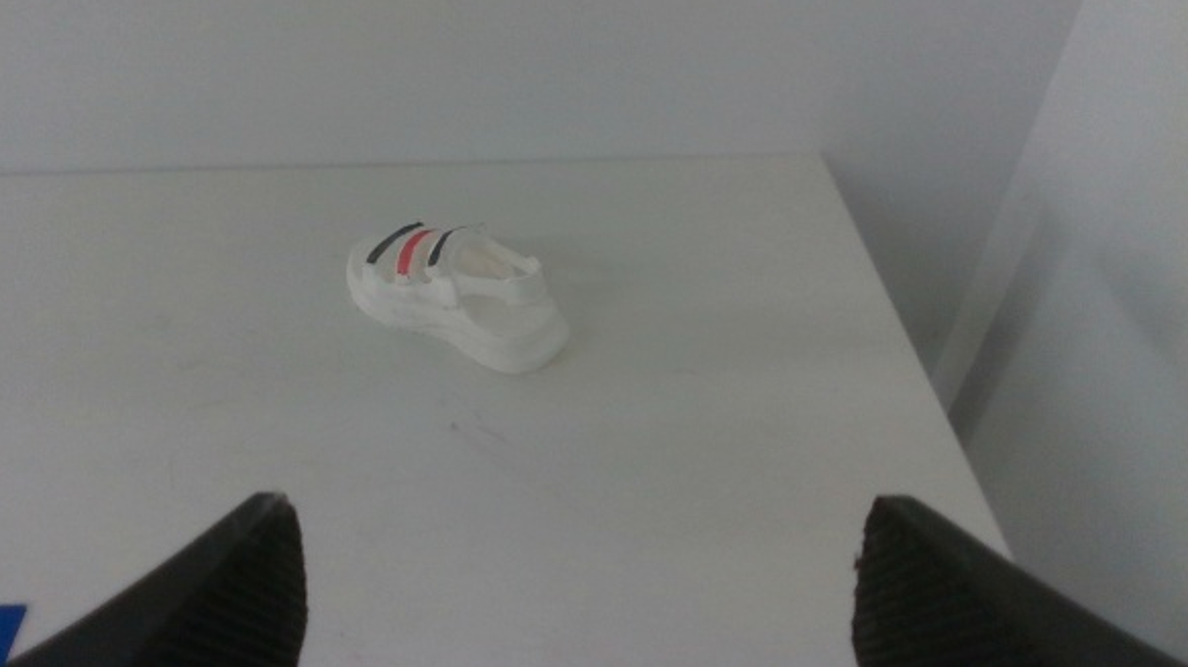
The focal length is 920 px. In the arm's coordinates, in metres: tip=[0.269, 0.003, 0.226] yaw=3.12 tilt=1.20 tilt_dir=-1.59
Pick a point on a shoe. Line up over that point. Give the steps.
Shoe: pixel (459, 294)
Spot straight below the gripper: below the image
Gap right in the image: about -0.045 m
Gap up in the image: about 0.274 m
Image right, in the arm's axes = (cos(yaw), sin(yaw)) = (cos(3.12), sin(3.12)) = (-1.000, 0.022)
Image up, in the arm's axes = (-sin(yaw), cos(yaw)) = (-0.022, -1.000)
Move = gap right * image right + gap up * image up = -0.045 * (-1.000, 0.022) + 0.274 * (-0.022, -1.000) = (0.039, -0.275) m
New position = tip + move = (0.269, 0.003) + (0.039, -0.275) = (0.308, -0.272) m
Distance to move = sqrt(0.039^2 + (-0.275)^2) = 0.278 m
Lined up before moving (within 0.02 m)? 0.278 >= 0.02, so no
